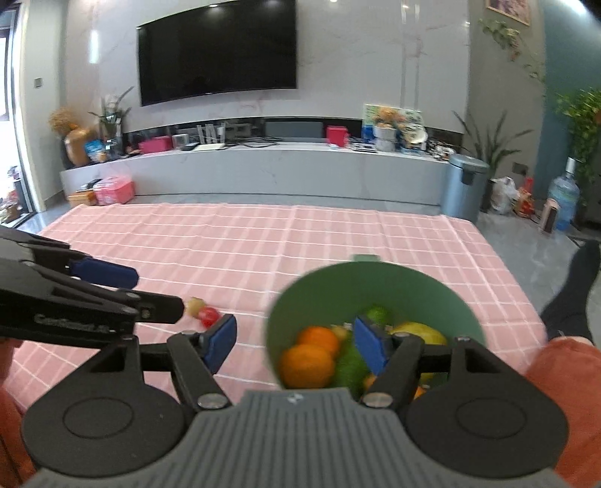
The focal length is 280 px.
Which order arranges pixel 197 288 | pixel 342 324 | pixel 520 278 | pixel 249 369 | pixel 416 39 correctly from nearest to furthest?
pixel 249 369 → pixel 342 324 → pixel 197 288 → pixel 520 278 → pixel 416 39

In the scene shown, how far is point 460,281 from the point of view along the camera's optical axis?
1.293ft

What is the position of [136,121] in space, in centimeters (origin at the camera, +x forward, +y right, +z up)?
(190.6, -134.7, 112.3)

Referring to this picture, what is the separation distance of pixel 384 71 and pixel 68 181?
2901 mm

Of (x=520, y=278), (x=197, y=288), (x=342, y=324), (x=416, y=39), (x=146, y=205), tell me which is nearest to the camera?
(x=342, y=324)

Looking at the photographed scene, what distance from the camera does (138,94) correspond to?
1767 millimetres

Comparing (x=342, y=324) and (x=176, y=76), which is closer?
(x=342, y=324)

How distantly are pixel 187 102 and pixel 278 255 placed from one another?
6.342 feet

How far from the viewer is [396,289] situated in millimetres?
295

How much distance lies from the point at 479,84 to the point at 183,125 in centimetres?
226.7

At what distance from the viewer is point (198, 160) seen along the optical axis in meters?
1.788

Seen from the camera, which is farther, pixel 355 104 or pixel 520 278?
pixel 355 104

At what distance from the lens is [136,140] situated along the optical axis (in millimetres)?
2001

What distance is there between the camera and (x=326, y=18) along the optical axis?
4.475 ft

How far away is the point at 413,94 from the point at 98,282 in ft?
6.664

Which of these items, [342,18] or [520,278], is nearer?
[520,278]

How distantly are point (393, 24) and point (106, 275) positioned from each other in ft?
6.785

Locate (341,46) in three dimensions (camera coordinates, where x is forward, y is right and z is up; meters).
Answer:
(1.468, 0.300, 1.369)

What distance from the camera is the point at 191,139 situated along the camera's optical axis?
77.14 inches

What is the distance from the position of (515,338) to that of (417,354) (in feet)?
1.112

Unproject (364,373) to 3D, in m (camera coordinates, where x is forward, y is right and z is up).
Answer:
(0.230, 0.061, -0.107)

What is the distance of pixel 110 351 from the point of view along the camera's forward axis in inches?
2.88

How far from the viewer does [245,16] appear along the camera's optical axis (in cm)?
133.5
